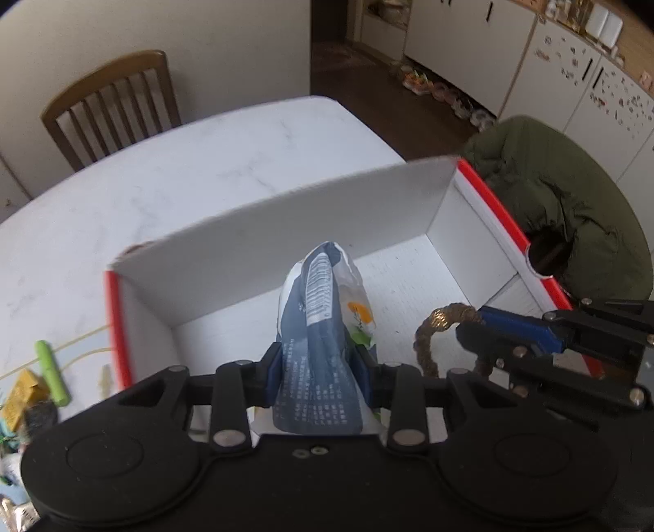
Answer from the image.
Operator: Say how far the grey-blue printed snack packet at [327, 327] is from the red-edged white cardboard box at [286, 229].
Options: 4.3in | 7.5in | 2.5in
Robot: 4.3in
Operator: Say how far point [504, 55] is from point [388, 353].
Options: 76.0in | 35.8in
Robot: 76.0in
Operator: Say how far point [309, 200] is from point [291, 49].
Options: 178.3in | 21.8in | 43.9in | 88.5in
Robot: 43.9in
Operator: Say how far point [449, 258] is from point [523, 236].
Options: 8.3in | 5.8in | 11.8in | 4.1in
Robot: 4.1in
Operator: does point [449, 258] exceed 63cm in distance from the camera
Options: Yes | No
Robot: No
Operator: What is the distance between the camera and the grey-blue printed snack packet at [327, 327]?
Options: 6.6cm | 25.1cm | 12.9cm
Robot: 12.9cm
